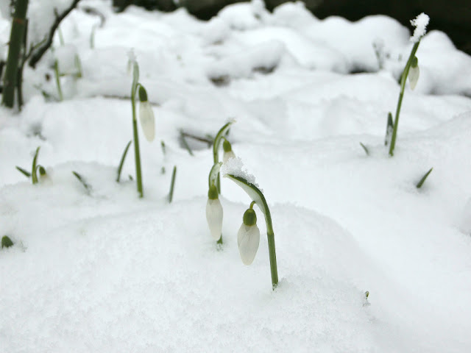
how far apart the narrow green shoot at (135, 126) and the flower stalk emerging from snow at (408, 68) 191 millimetres.
Give the range difference of point (150, 152) relative to the narrow green shoot at (135, 126). 107 millimetres.
Check the photo: how much farther is the flower stalk emerging from snow at (408, 68) than point (3, 262)? 69 millimetres.
From this vantage point, how far off is the sprouting plant shoot at (143, 118)? 409 millimetres.
Could you figure out which of point (217, 264) and point (2, 149) is farther away? Point (2, 149).
What is the true 3D distance from the sprouting plant shoot at (143, 118) to point (2, 149)? 178 millimetres.
